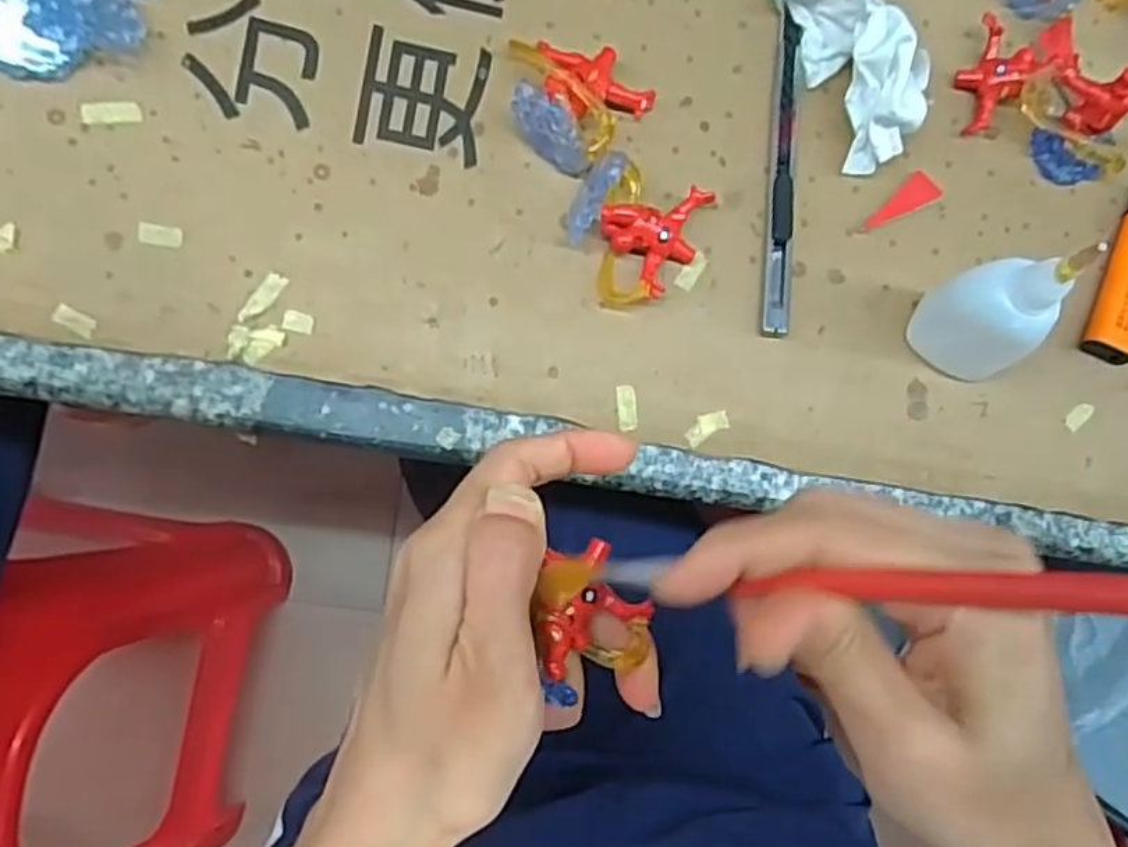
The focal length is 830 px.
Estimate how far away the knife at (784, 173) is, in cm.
35.4
